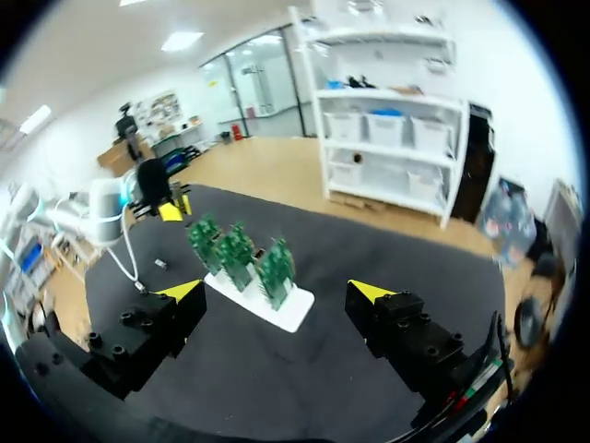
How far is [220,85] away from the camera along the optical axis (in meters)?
3.677

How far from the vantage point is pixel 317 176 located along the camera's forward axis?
7.357ft

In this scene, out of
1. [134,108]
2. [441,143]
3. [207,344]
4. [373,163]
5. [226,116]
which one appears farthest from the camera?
[226,116]

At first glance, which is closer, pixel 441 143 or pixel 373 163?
pixel 441 143

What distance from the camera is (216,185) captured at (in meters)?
2.623

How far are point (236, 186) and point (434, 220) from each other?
2.242 meters

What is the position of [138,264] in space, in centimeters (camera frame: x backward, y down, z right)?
(-46.3, 15.1, -44.1)

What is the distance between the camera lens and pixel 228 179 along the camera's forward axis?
267.1cm

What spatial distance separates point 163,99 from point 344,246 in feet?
15.638

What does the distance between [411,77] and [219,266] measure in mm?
1827

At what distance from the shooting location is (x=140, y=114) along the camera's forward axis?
287.0 centimetres

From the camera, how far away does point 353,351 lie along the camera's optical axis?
0.740ft

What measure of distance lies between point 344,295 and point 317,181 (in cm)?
194.6

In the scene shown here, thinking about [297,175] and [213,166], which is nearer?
[297,175]

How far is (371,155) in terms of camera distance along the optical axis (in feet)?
5.820

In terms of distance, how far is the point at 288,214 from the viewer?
0.524 m

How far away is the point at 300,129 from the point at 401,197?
2718 mm

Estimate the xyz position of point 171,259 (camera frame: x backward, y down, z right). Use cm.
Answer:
(-46.0, 12.2, -30.1)

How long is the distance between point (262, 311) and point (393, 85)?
179.4cm

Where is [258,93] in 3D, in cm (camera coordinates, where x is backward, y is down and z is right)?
(-343.5, -250.4, -49.5)

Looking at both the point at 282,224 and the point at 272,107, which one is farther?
the point at 272,107

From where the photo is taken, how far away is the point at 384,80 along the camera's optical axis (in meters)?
1.172

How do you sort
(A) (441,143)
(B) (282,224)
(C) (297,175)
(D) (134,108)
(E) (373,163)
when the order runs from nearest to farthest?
(B) (282,224), (A) (441,143), (E) (373,163), (C) (297,175), (D) (134,108)
